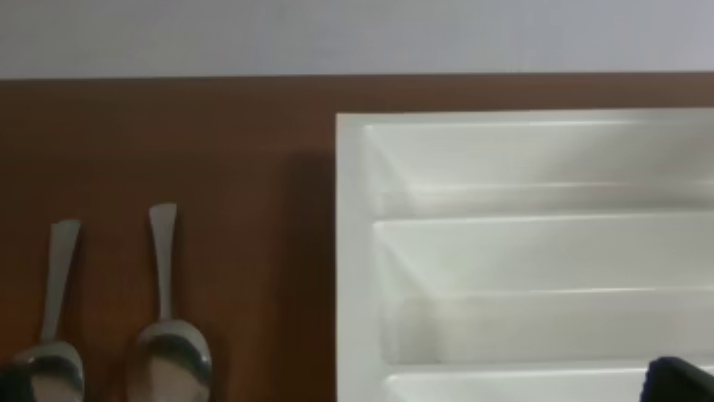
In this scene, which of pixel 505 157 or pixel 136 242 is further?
pixel 505 157

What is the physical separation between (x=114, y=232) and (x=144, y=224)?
0.019 meters

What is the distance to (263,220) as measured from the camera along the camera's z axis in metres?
0.426

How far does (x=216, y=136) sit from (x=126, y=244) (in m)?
0.149

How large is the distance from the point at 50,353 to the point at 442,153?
264 mm

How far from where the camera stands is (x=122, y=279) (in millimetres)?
378

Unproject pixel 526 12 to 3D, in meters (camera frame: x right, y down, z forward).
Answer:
(0.158, -0.176, 0.589)

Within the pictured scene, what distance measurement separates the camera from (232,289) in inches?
14.59

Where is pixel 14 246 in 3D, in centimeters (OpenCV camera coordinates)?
(-22.1, 2.9, 40.7)

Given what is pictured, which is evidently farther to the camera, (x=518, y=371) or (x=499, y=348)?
(x=499, y=348)

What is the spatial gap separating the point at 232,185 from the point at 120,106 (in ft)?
0.611

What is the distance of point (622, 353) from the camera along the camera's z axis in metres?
0.329

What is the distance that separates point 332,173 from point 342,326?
21.4cm

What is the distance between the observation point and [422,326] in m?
0.350

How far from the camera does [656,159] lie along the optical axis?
44.1 centimetres

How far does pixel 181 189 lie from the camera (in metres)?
0.459

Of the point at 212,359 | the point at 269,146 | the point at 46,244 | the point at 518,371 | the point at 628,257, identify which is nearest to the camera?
the point at 518,371

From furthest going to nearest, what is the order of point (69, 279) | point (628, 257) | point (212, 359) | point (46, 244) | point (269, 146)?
1. point (269, 146)
2. point (46, 244)
3. point (69, 279)
4. point (628, 257)
5. point (212, 359)

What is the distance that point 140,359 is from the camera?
305mm

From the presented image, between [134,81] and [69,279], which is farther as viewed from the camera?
[134,81]

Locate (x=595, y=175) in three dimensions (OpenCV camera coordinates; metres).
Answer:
(0.166, -0.018, 0.446)

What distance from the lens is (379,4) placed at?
0.588 metres

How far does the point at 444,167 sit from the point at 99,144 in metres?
0.284
